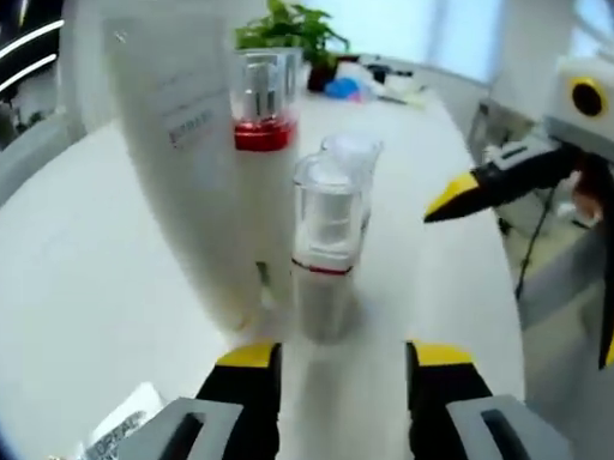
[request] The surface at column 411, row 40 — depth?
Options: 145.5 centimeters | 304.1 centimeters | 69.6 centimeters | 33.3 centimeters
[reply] 145.5 centimeters
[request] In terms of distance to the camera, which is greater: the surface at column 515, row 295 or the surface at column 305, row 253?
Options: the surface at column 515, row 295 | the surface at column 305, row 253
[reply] the surface at column 515, row 295
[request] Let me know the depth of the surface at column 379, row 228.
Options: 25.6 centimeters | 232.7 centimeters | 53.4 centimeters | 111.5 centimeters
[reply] 25.6 centimeters
